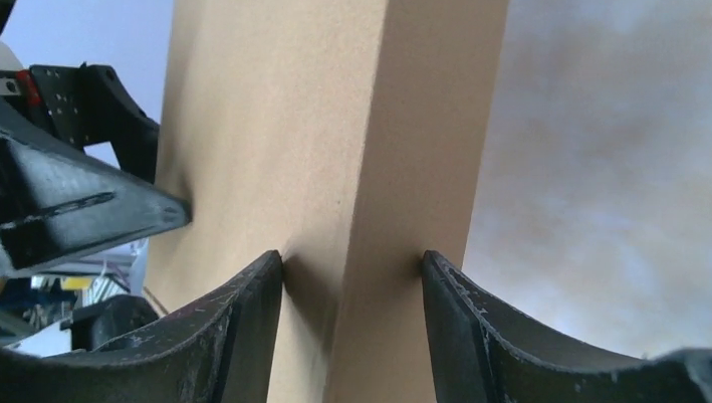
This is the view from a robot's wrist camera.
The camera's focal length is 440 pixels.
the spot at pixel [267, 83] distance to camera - 16.0 centimeters
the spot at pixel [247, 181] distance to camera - 17.1 centimeters
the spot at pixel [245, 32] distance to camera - 17.6 centimeters
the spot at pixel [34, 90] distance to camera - 24.1 centimeters
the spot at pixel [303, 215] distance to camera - 14.0 centimeters
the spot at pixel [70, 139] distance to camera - 25.6 centimeters
